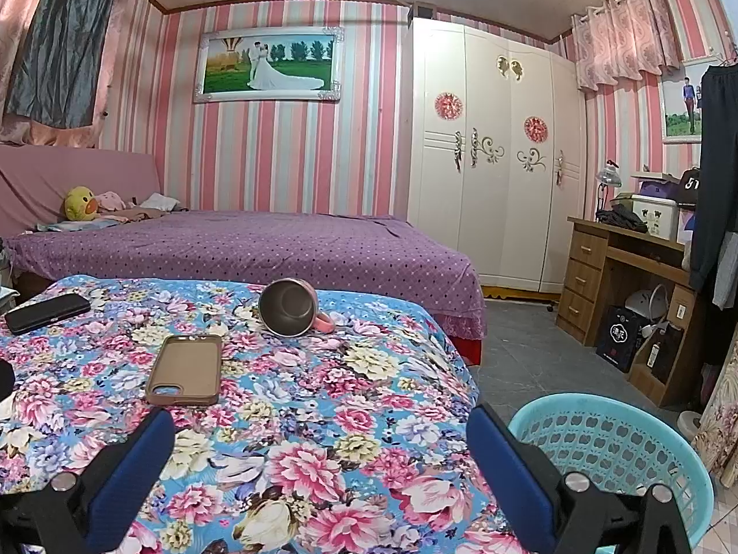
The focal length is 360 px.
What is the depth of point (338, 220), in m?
2.382
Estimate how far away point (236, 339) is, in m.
0.460
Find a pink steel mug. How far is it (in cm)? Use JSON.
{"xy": [290, 312], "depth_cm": 50.4}
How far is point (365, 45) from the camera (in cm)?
256.8
